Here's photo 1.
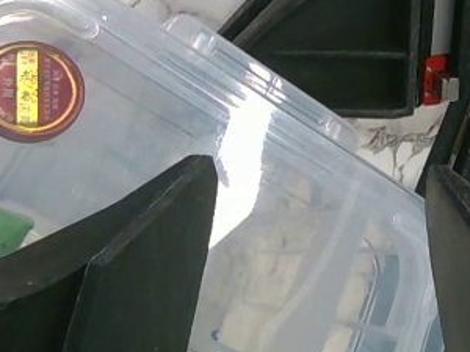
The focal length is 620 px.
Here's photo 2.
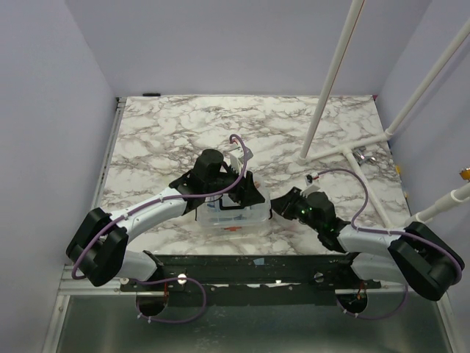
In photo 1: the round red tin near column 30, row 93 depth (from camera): 15.1 centimeters
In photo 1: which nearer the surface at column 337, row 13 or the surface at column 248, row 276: the surface at column 248, row 276
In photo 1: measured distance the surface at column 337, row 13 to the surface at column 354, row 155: 5.4 centimeters
